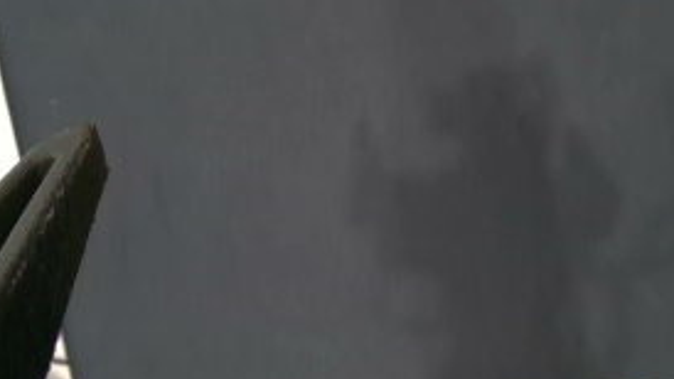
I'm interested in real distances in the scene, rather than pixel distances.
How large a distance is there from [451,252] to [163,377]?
18.3cm

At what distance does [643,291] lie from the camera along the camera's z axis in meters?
0.409

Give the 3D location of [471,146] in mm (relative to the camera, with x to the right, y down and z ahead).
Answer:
(69, -22, 413)

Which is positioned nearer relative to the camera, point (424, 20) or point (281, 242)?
point (424, 20)

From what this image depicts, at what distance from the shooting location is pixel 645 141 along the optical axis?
39.7 cm

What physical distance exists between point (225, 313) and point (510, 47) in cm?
21.3

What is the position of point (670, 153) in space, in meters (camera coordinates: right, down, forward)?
(0.166, -0.018, 0.396)

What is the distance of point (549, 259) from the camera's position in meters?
0.415

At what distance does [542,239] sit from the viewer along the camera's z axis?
16.31 inches

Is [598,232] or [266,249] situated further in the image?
[266,249]

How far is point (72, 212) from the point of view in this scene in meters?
0.114

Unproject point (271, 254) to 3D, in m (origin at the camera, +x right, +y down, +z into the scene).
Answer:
(-0.036, 0.036, 0.442)

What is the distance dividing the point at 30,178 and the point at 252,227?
1.094 ft

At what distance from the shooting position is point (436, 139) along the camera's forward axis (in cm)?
41.6

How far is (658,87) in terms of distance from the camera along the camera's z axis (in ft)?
1.285

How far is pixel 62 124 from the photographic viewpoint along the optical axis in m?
0.451

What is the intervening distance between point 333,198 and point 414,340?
90 mm

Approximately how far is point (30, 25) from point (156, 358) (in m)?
0.201

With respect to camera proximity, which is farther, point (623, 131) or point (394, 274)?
point (394, 274)

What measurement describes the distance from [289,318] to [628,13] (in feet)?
0.784

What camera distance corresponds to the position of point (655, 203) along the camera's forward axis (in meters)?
0.401
